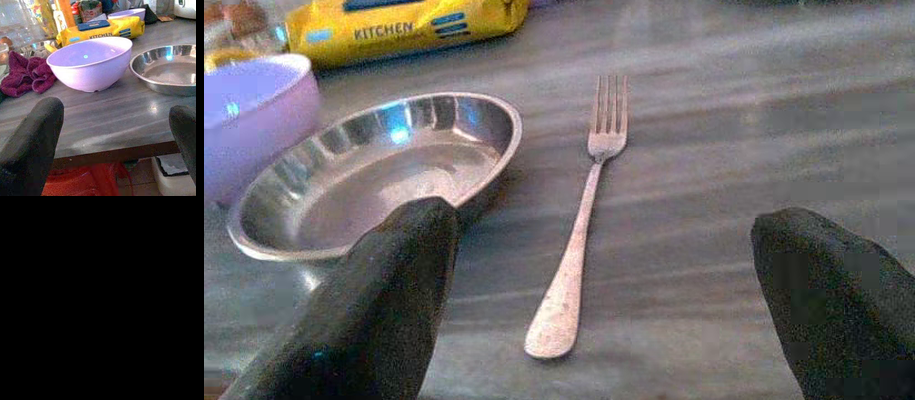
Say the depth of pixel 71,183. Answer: ~18.5 inches
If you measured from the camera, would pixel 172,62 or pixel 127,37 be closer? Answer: pixel 172,62
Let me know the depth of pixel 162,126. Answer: ~7.3 inches
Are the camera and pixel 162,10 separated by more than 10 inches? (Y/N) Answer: Y
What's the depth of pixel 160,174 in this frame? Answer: ~26.1 inches
